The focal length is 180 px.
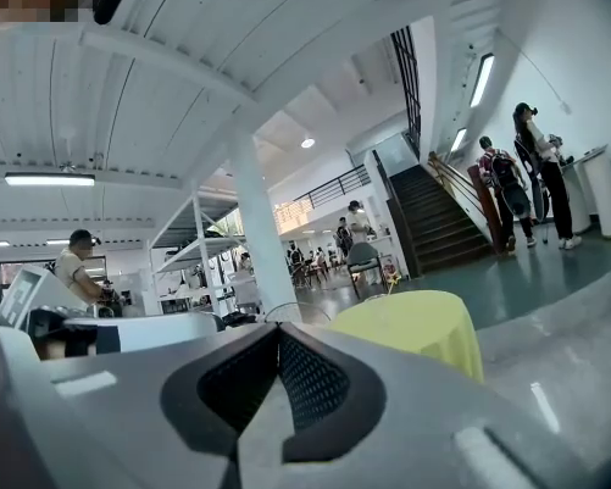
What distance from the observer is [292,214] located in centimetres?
790.5

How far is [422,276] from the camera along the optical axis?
2655mm

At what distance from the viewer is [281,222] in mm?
8101

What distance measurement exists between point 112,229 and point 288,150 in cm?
737.1

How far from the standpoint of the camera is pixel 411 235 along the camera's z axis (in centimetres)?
343.8

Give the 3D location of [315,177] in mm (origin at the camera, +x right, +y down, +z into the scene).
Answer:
(456, -2867, 7663)

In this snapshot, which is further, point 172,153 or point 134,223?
point 134,223

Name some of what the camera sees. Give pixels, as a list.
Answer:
- star stick [393,282]

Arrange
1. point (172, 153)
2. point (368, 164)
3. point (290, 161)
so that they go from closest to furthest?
point (172, 153)
point (368, 164)
point (290, 161)

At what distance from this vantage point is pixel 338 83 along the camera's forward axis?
16.373 feet

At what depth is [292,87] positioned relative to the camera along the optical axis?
141.3cm

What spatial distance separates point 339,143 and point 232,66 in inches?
255.03

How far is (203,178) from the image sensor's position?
93.55 inches

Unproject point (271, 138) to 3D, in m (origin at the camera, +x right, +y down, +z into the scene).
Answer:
(-1.312, -4.326, 6.755)

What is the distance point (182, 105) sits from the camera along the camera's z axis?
1343 mm

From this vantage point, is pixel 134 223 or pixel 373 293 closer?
pixel 373 293

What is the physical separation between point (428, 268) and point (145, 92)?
421.8cm

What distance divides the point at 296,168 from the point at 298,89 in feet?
21.886
